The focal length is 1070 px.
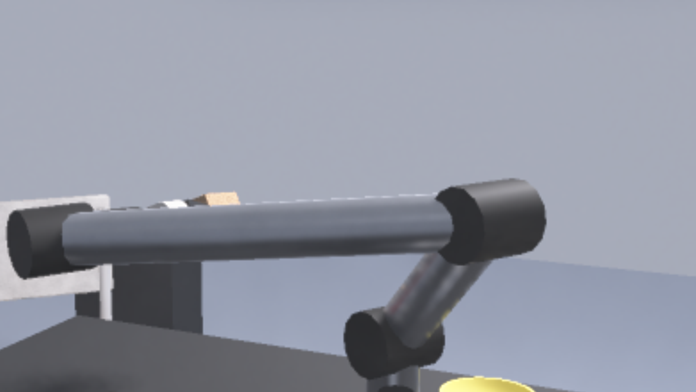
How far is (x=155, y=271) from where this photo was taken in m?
2.908

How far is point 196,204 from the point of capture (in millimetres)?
1218

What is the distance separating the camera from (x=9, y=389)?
4.365 feet

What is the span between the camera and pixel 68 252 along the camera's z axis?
101.0 cm

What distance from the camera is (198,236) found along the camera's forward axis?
0.979 metres

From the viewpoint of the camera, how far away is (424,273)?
0.982 m

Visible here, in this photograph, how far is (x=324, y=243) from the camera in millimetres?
958

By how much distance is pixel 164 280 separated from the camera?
114.25 inches
